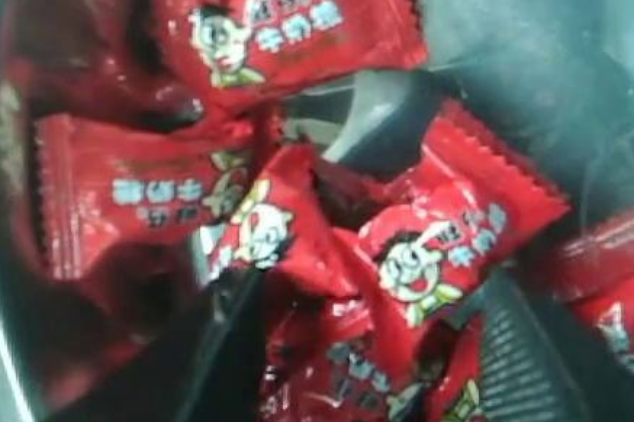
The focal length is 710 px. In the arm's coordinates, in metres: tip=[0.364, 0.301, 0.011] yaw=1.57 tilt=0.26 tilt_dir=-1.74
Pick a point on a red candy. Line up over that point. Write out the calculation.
Red candy: at (325, 18)
Going straight down, the gripper lands at: (375, 314)
Offset right in the image ≈ -0.010 m
Offset up in the image ≈ 0.048 m
Image right, in the arm's axes = (cos(yaw), sin(yaw)) = (cos(1.57), sin(1.57)) = (0.001, 1.000)
Image up, in the arm's axes = (-sin(yaw), cos(yaw)) = (-1.000, 0.001)
Move = offset right × image right + offset up × image up = -0.010 × (0.001, 1.000) + 0.048 × (-1.000, 0.001) = (-0.048, -0.010) m
Goal = tip + move = (0.364, 0.301) + (-0.048, -0.010) = (0.316, 0.291) m
Length of the move = √((-0.048)² + (-0.010)²) = 0.049 m
Lined up already (within 0.02 m)? 0.049 ≥ 0.02, so no
